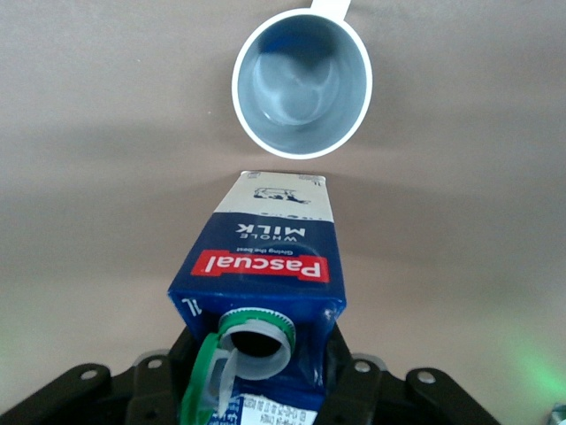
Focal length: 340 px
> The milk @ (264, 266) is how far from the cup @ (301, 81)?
19 cm or so.
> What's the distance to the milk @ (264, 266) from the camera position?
Roughly 15 cm from the viewpoint.
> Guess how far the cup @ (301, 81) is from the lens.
29 cm, roughly.
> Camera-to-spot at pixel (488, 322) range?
The camera is 39 cm from the spot at pixel (488, 322).
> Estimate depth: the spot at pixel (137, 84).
29 cm, roughly.
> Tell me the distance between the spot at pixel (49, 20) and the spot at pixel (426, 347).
roughly 49 cm
